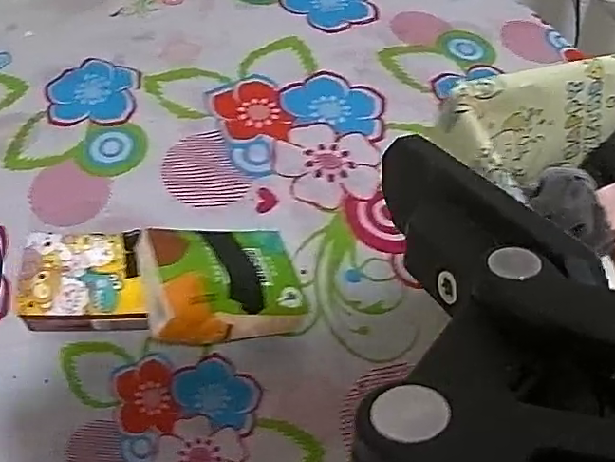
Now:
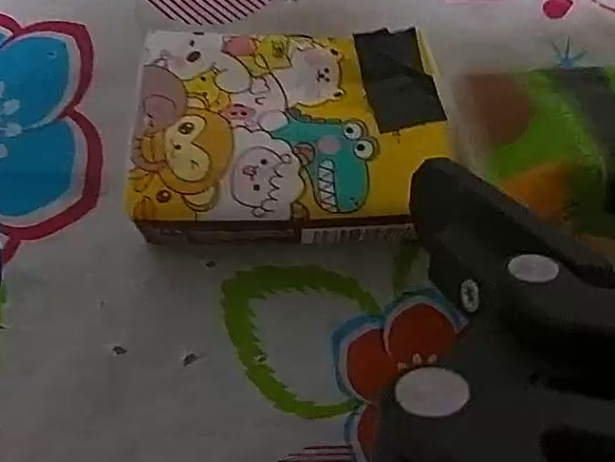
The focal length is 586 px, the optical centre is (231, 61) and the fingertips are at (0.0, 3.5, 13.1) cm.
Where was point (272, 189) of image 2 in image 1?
[76, 301]
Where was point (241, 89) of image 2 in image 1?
[68, 259]
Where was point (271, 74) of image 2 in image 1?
[82, 252]
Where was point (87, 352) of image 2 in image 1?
out of view
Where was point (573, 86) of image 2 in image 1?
[215, 239]
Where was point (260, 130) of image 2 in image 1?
[73, 277]
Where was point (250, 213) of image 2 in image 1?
[67, 312]
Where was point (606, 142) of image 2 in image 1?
[228, 266]
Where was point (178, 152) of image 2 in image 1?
[37, 287]
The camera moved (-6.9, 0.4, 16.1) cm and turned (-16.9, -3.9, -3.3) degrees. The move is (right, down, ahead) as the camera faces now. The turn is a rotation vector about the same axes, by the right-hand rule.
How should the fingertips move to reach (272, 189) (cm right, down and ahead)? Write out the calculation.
Match in image 1: (76, 301)
Lens distortion: too large to triangulate
Depth by eye ~ 12.3 cm
Right of the camera = (x - centre x) * depth / focal length = (272 - 231) * 12.3 / 586 = 0.9 cm
Down from the camera = (y - centre y) * depth / focal length = (189 - 61) * 12.3 / 586 = 2.7 cm
Offset = (right, down, depth) - fingertips = (0.9, 2.7, 12.3) - (0.0, 3.5, 13.1) = (0.9, -0.8, -0.8) cm
Is that point where the fingertips would close? yes
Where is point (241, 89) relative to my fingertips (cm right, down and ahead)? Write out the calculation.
Match in image 1: (68, 259)
Lens distortion: too large to triangulate
Depth by eye ~ 13.8 cm
Right of the camera = (x - centre x) * depth / focal length = (241 - 231) * 13.8 / 586 = 0.2 cm
Down from the camera = (y - centre y) * depth / focal length = (89 - 61) * 13.8 / 586 = 0.7 cm
Offset = (right, down, depth) - fingertips = (0.2, 0.7, 13.8) - (0.0, 3.5, 13.1) = (0.2, -2.8, 0.7) cm
Is that point where the fingertips would close? no
